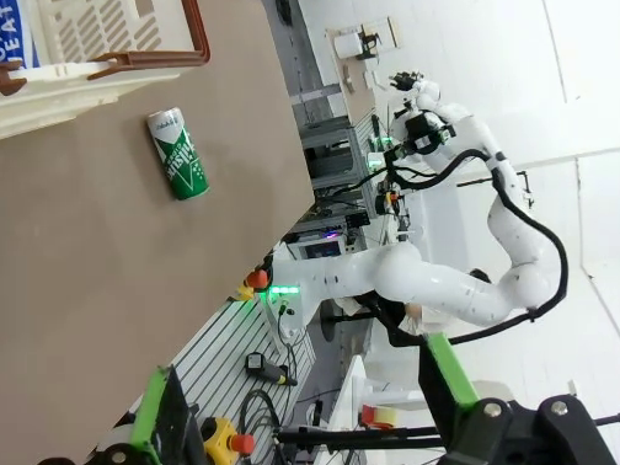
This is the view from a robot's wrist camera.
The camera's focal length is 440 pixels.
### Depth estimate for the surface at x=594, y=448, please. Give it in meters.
About 0.081 meters.

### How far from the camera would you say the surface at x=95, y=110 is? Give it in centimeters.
Approximately 50.9 centimeters.

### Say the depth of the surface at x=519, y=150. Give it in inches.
Estimated at 171.2 inches.

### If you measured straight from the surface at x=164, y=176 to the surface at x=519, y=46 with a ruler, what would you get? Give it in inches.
It's about 174.4 inches.

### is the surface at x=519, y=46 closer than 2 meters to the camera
no

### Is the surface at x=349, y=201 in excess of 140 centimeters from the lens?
yes

